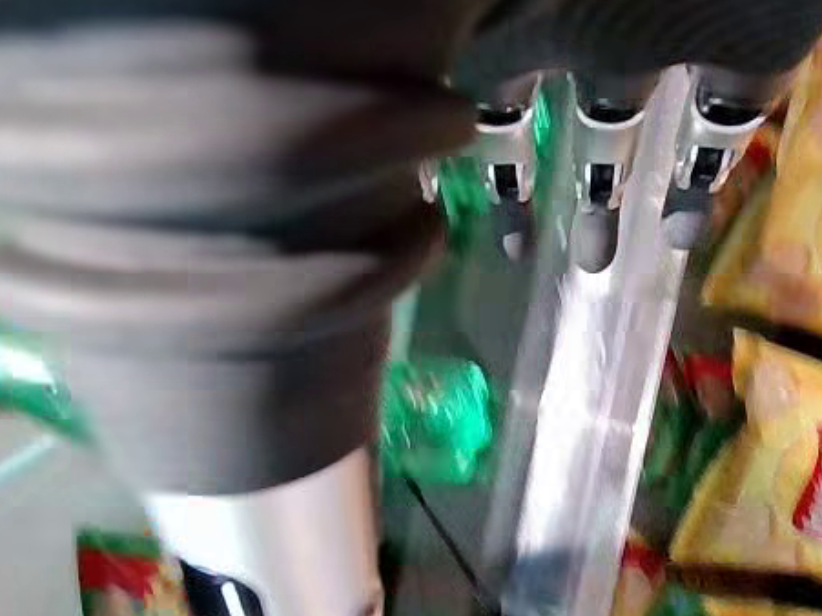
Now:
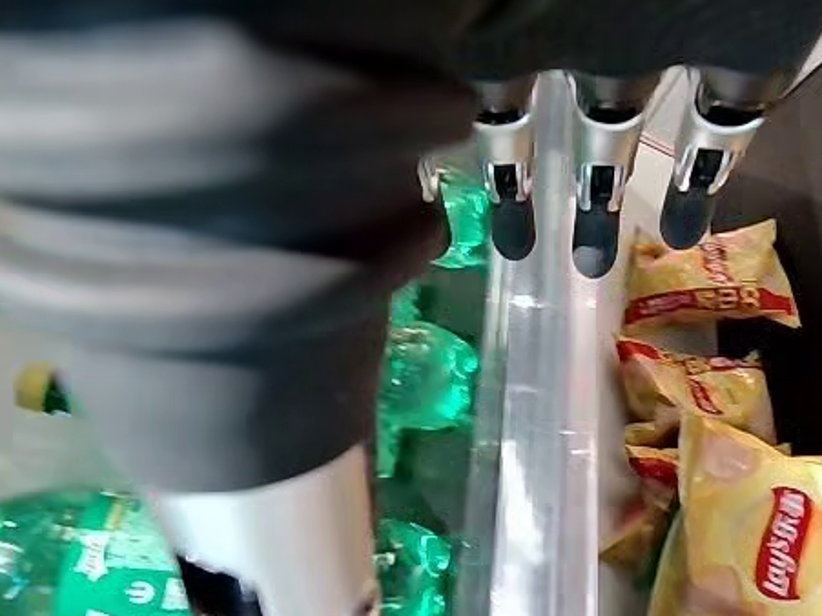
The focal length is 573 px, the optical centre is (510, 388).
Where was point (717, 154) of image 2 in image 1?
on the gripper
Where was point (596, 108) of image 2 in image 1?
on the gripper
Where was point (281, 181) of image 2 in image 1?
on the gripper
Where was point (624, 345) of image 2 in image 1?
hidden
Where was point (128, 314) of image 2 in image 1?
on the gripper
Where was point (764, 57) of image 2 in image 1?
on the gripper
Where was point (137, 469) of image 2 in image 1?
on the gripper
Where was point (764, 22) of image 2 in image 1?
on the gripper
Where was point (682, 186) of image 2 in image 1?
on the gripper
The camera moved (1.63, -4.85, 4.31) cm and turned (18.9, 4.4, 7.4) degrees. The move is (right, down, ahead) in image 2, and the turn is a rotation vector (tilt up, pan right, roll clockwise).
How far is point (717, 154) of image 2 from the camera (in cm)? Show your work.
Match in image 1: it moves with the camera, so can't triangulate
Depth ~ 14.3 cm
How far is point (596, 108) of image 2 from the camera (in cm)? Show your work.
Match in image 1: it moves with the camera, so can't triangulate
Depth ~ 14.0 cm
